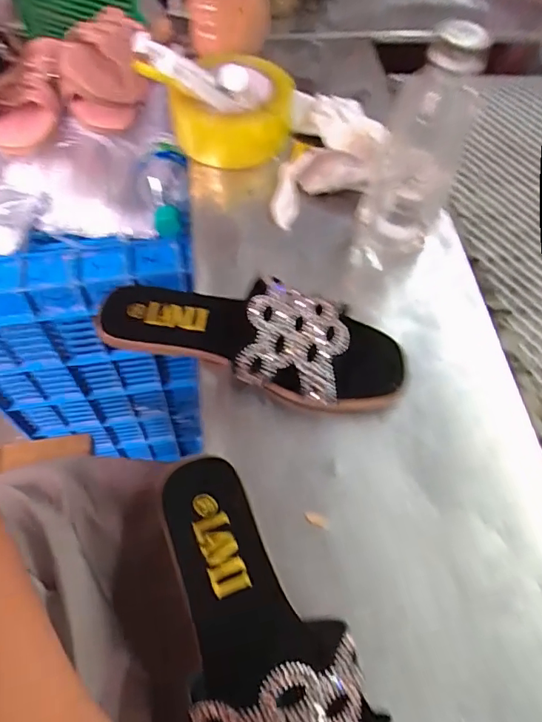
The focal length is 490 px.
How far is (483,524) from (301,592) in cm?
13.0

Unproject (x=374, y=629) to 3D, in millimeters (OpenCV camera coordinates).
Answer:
(61, 160, 291)

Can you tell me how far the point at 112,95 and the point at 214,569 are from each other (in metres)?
0.56

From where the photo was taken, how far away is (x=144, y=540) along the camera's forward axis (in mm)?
417

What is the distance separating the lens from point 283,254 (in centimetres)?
45.5

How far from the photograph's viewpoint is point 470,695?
0.28 metres

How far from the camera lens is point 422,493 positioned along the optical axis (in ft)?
1.11

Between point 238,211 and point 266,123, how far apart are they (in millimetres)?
93

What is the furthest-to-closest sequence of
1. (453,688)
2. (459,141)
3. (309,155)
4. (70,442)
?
(70,442) > (309,155) > (459,141) > (453,688)

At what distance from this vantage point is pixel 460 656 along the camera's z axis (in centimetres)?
29.1

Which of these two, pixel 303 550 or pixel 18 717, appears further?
pixel 303 550

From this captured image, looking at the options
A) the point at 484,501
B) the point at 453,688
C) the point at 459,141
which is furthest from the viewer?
the point at 459,141

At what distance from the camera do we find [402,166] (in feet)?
1.34

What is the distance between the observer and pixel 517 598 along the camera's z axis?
1.001ft

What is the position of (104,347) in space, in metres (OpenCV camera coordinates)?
(-0.227, -0.019, 0.667)

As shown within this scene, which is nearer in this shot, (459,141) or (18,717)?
(18,717)

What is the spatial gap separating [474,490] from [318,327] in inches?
6.13

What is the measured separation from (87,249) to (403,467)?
1.408 ft

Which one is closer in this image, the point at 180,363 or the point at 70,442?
the point at 70,442

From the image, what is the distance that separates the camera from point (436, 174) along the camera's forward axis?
0.40 m

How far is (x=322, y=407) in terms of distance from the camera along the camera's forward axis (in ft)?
1.20

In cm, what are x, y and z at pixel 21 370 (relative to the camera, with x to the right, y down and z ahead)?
(-34.4, 1.4, 67.8)

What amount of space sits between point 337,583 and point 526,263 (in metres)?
0.37
